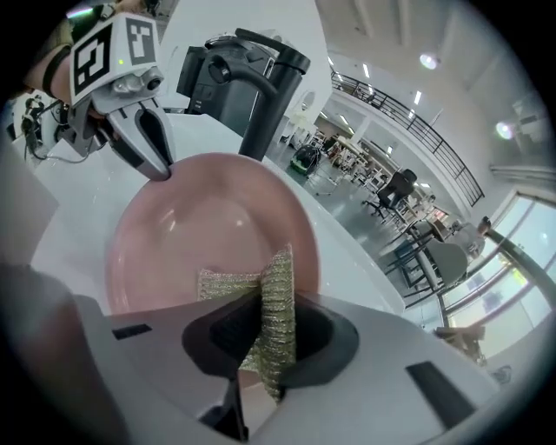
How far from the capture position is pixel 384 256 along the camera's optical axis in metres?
1.395

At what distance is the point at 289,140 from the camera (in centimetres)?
277.2

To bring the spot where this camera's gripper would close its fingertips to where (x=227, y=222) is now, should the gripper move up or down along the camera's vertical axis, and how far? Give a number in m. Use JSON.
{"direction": "up", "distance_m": 0.055}

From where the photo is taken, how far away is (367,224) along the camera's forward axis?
180.1 centimetres

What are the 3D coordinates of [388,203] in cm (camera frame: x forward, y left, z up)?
(201.8, -217.9, 39.7)

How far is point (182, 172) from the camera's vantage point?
13.7 centimetres

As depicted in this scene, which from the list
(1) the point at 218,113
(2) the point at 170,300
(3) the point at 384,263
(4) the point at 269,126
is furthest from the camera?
(3) the point at 384,263

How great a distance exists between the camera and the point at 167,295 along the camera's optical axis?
0.102 metres

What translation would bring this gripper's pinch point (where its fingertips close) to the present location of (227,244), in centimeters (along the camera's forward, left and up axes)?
(1.6, 4.0, 3.3)

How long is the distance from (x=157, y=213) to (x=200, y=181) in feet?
0.244

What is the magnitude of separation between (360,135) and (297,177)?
4.209 m

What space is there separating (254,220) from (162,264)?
0.374 feet

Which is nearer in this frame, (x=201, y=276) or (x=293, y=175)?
(x=201, y=276)

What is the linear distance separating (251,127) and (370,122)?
19.408ft

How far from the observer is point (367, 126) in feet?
10.956

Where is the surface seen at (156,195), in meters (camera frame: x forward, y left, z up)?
(0.133, 0.154, 0.038)

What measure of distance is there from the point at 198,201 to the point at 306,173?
177.1 centimetres

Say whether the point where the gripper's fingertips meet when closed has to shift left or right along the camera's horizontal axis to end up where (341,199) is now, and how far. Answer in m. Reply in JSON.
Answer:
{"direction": "right", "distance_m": 1.071}

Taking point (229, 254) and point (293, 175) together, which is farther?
point (293, 175)

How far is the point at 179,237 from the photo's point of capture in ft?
0.403

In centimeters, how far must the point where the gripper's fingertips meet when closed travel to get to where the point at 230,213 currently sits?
7.9

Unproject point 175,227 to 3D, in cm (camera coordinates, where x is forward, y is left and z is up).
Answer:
(14.7, 13.2, -0.4)

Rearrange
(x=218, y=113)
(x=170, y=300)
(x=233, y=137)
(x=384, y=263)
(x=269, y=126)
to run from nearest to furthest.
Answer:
(x=170, y=300) → (x=269, y=126) → (x=233, y=137) → (x=218, y=113) → (x=384, y=263)

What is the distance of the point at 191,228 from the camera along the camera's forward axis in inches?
5.00

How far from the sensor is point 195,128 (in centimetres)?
25.0

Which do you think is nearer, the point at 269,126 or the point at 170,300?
the point at 170,300

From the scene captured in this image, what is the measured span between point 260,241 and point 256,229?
0.46 inches
